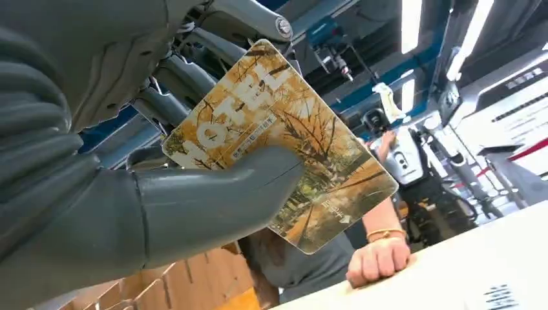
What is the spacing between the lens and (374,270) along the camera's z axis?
366 millimetres

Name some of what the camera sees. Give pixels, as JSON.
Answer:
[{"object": "card", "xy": [313, 145]}]
